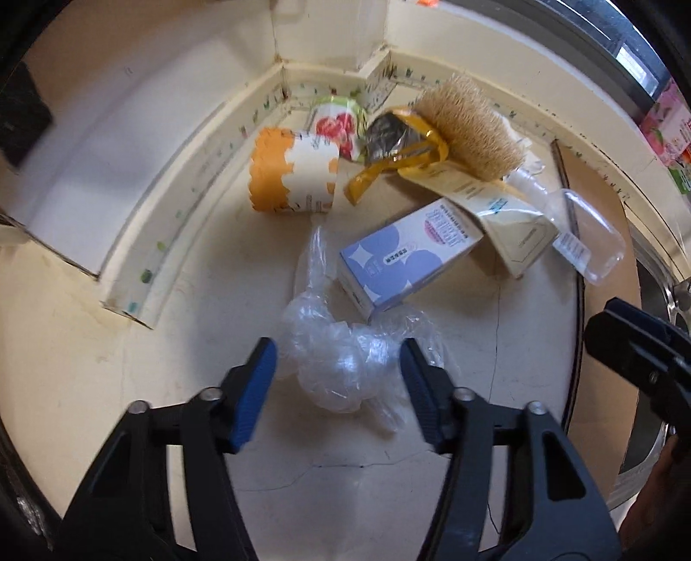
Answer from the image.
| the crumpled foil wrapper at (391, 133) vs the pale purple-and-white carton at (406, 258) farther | The crumpled foil wrapper. |
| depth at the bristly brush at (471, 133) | 6.1 inches. |
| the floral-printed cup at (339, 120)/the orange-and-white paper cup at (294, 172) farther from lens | The floral-printed cup. |
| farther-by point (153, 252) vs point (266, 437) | 0.9 inches. |
